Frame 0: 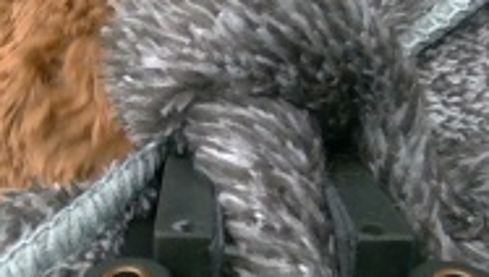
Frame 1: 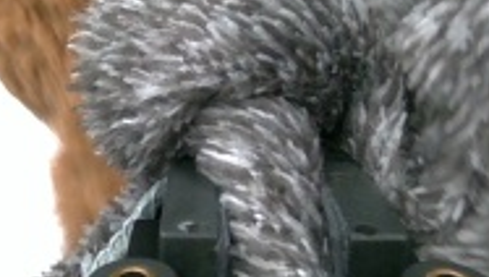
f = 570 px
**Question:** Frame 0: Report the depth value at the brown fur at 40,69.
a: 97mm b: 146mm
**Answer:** b

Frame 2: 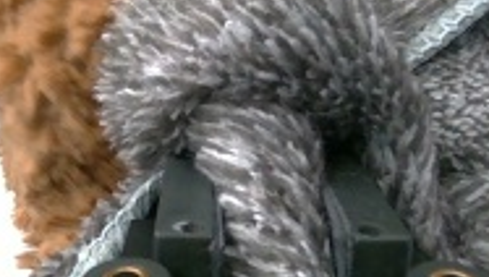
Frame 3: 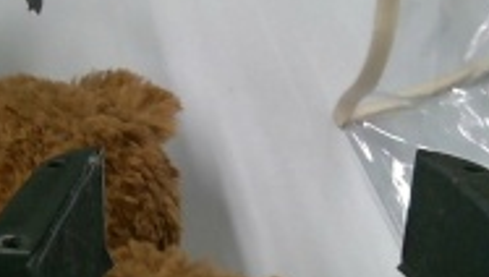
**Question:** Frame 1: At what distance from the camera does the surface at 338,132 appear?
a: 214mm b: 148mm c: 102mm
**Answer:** c

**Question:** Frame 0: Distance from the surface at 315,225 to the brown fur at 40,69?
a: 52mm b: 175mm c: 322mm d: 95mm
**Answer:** d

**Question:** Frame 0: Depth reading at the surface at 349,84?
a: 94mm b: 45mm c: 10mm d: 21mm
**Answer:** a

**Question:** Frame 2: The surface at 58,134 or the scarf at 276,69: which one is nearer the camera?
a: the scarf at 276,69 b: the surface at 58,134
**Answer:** a

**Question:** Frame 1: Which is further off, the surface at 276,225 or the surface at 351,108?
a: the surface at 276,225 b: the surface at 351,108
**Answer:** b

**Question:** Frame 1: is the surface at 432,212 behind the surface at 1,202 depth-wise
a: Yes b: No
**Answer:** b

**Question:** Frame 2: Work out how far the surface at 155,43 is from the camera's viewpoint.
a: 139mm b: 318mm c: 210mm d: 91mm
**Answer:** d

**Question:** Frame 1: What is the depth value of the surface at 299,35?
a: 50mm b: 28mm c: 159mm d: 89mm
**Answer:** d

